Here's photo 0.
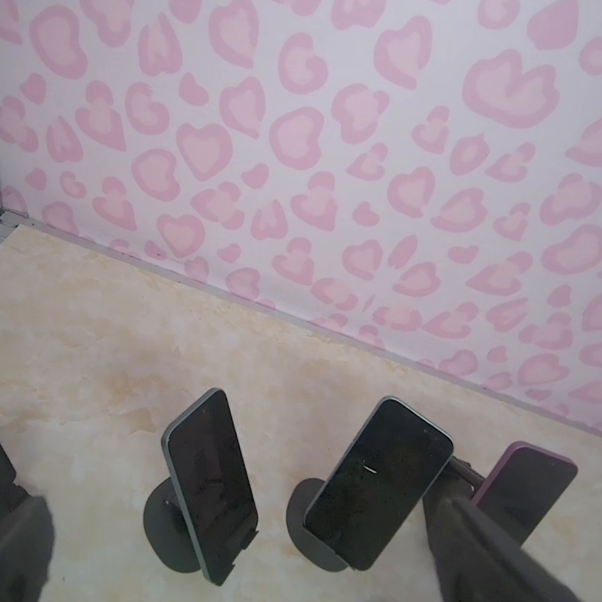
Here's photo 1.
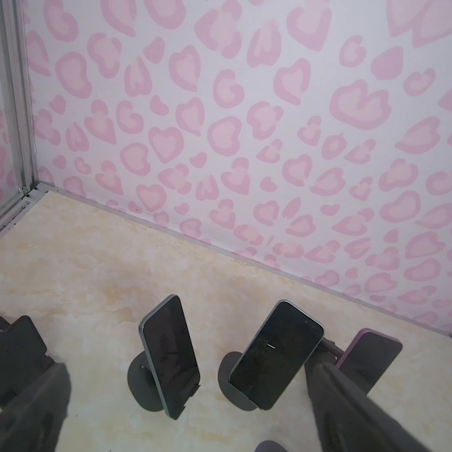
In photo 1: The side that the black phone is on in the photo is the right.
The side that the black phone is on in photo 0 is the right.
